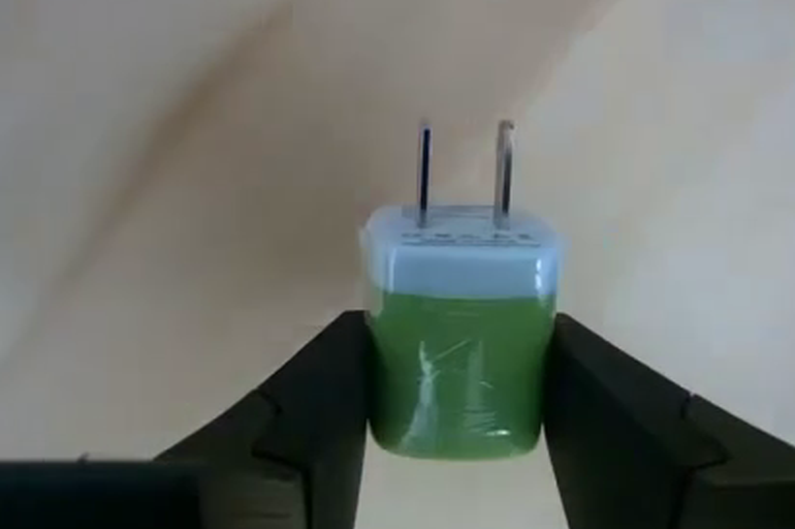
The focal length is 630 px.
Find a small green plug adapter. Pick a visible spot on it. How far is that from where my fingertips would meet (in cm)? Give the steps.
Where the fingertips would meet: pixel (450, 341), depth: about 11.0 cm
Small green plug adapter: pixel (458, 332), depth: about 9.3 cm
Ahead = object depth - fingertip depth = 9.3 - 11.0 = -1.7 cm
Right of the fingertips: about 0.0 cm
Down from the fingertips: about -0.4 cm
Total distance = sqrt(ahead^2 + right^2 + down^2) = sqrt((-1.7)^2 + 0.0^2 + (-0.4)^2) = 1.7 cm
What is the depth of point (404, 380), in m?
0.094
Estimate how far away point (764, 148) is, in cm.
14.8
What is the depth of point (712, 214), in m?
0.150
